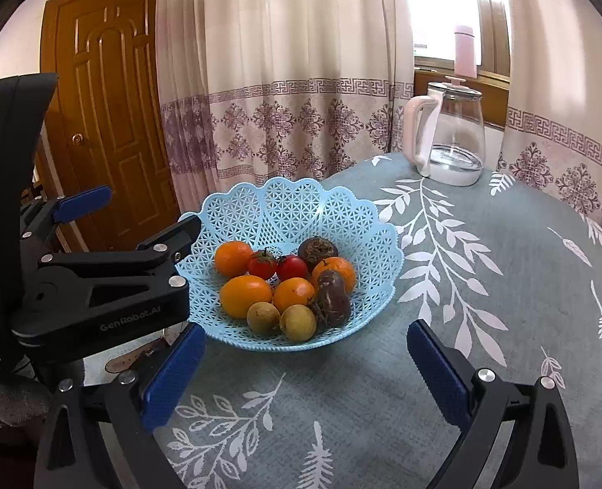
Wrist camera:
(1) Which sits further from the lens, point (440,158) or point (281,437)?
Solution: point (440,158)
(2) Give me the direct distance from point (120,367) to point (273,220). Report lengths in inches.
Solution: about 9.0 inches
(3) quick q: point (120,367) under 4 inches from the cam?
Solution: no
